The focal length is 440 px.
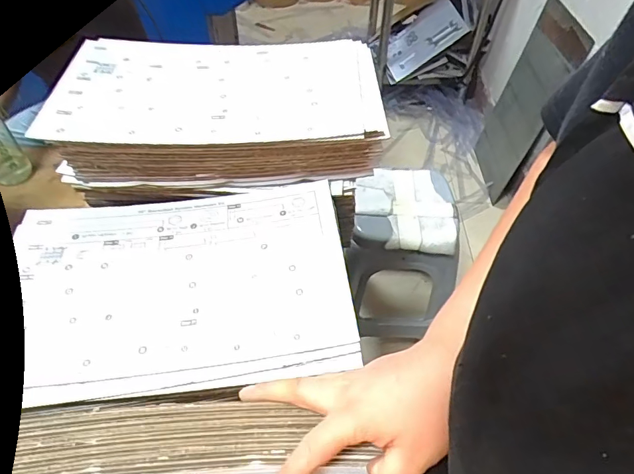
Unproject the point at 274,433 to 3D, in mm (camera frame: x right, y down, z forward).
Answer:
(-31, 144, 321)

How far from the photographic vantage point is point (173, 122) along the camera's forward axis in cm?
55.4

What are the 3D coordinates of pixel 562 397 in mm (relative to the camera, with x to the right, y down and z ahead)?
(85, 56, 153)

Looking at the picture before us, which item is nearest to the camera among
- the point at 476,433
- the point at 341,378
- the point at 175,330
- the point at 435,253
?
the point at 476,433

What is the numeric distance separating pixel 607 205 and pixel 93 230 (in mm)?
561

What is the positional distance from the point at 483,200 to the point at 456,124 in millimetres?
535

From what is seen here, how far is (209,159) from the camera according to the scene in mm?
575

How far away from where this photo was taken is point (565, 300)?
0.546 ft

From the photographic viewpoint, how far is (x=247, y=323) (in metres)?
0.475

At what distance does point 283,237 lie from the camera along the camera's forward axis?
548mm

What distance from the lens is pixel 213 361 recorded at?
1.483 feet

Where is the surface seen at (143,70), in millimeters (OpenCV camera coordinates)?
(-249, -239, 630)

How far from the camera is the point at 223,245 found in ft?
1.788

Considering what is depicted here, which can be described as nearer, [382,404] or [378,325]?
[382,404]

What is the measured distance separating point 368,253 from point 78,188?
2.254 feet

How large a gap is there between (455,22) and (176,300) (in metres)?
2.126

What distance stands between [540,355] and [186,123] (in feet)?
1.612

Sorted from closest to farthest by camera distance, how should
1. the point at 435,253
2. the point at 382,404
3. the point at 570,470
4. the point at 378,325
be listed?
the point at 570,470 < the point at 382,404 < the point at 435,253 < the point at 378,325

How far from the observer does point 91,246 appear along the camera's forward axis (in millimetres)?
548

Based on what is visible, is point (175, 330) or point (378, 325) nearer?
point (175, 330)

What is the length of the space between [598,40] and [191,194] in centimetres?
140.4

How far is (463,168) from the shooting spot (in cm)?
205.9

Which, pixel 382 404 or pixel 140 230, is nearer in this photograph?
pixel 382 404
